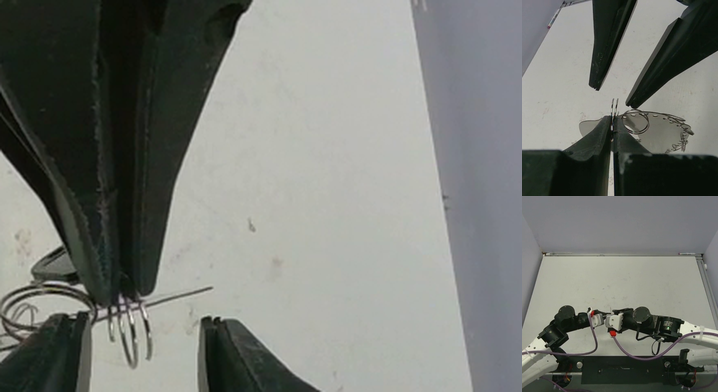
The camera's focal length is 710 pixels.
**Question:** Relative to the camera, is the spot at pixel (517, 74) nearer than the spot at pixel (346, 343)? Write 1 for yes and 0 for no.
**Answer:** 0

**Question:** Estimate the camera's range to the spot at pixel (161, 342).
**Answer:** 45.6 cm

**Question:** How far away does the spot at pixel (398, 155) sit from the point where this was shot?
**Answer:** 71.3 cm

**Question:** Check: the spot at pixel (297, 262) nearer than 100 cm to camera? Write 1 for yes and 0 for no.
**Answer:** 1

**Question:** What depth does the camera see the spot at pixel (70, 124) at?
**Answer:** 11.8 cm

